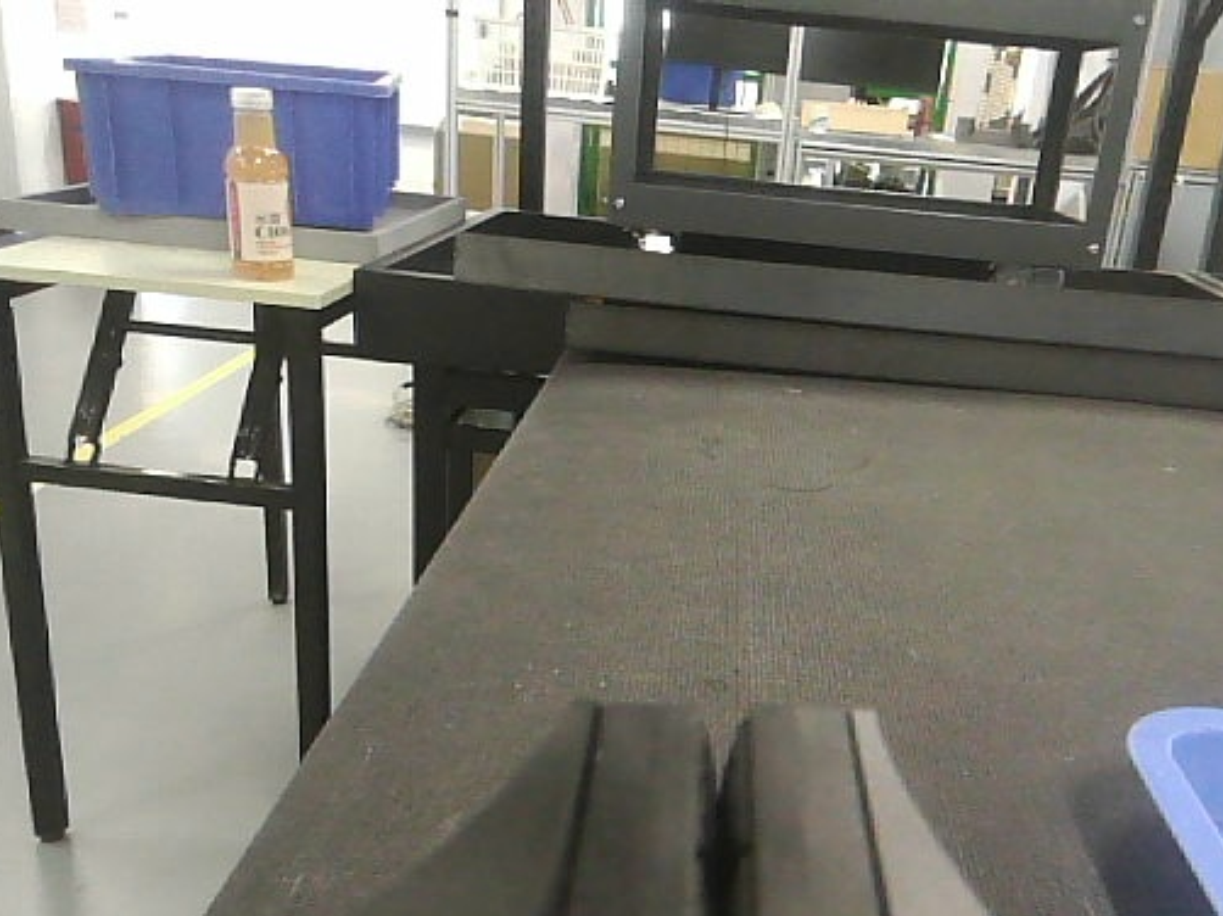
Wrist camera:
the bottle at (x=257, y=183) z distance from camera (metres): 1.189
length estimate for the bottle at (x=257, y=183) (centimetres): 18.0
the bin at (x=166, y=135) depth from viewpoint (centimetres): 129.3
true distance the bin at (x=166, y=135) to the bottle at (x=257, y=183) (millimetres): 187
